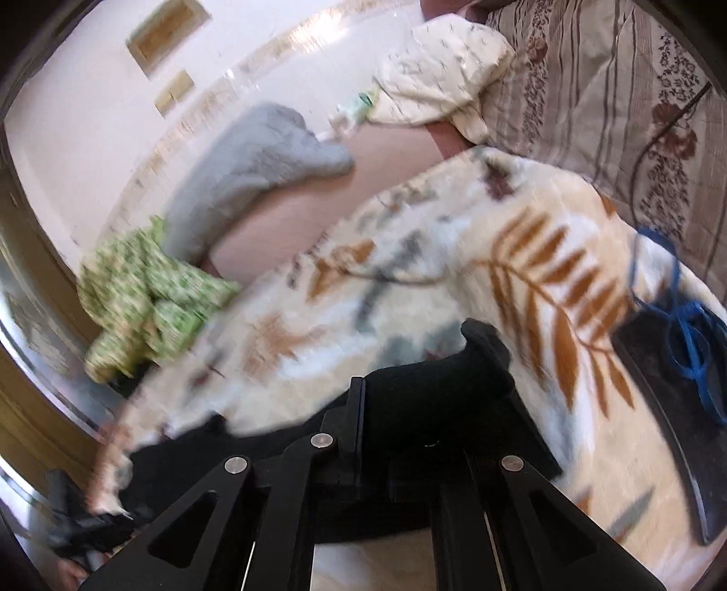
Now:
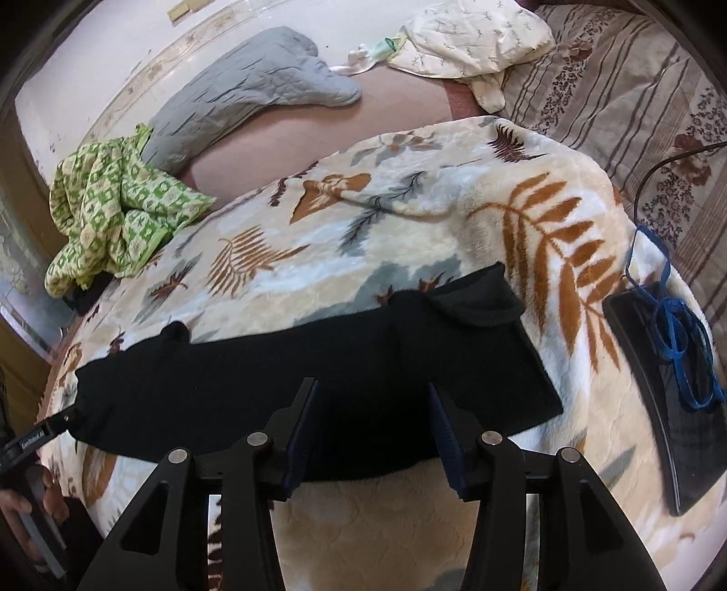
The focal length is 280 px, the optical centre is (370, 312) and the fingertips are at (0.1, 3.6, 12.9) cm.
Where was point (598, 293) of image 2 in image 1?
[602, 327]
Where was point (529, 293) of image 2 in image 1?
[525, 350]
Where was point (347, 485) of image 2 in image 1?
[367, 549]
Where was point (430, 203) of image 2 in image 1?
[426, 267]
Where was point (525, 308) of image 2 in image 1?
[523, 367]
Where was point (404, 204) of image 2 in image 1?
[404, 272]
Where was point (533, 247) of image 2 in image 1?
[521, 302]
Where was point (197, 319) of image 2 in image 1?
[234, 407]
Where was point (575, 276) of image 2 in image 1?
[571, 319]
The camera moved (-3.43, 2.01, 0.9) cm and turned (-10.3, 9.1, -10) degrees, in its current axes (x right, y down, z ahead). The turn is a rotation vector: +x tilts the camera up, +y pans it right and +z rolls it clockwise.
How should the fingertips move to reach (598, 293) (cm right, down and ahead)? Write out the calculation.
In image 1: (602, 327)
Lens distortion: too large to triangulate
Estimated depth: about 14.5 cm
Right of the camera: about 15.7 cm
Down from the camera: about -1.3 cm
From the fingertips = (right, down, depth) - fingertips = (15.7, -1.3, 14.5) - (0.1, 3.6, 12.9) = (15.6, -4.9, 1.6) cm
Between the fingers? no
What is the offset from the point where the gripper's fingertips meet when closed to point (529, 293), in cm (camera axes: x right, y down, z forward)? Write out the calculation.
In image 1: (525, 350)
Lens distortion: too large to triangulate
Estimated depth: about 15.3 cm
Right of the camera: about 9.8 cm
Down from the camera: about -1.2 cm
From the fingertips = (right, down, depth) - fingertips = (9.8, -1.2, 15.3) - (0.1, 3.6, 12.9) = (9.7, -4.8, 2.4) cm
Between the fingers? no
